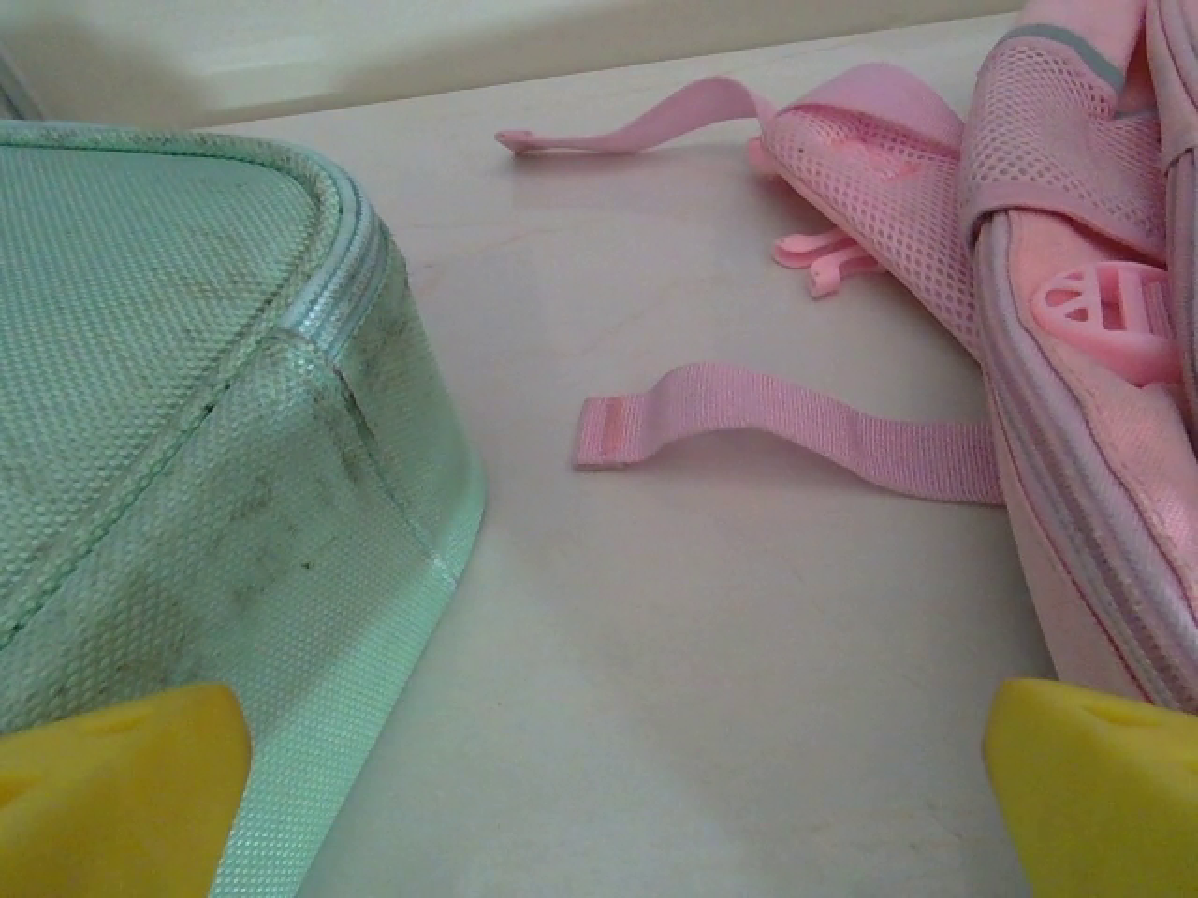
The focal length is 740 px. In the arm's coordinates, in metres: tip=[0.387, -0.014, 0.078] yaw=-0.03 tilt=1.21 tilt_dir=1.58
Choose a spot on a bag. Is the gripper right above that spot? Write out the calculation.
Bag: pixel (244, 476)
Going straight down, the gripper lands at: (649, 852)
Gap right in the image ≈ -0.056 m
Gap up in the image ≈ 0.035 m
Image right, in the arm's axes = (cos(yaw), sin(yaw)) = (cos(-0.03), sin(-0.03)) = (1.000, -0.030)
Image up, in the arm's axes = (-sin(yaw), cos(yaw)) = (0.030, 1.000)
Move = gap right * image right + gap up * image up = -0.056 * (1.000, -0.030) + 0.035 * (0.030, 1.000) = (-0.055, 0.037) m
Target = tip + move = (0.387, -0.014) + (-0.055, 0.037) = (0.332, 0.023) m
Distance to move = sqrt((-0.055)^2 + 0.037^2) = 0.066 m
Lined up (within 0.02 m)? 0.066 >= 0.02, so no
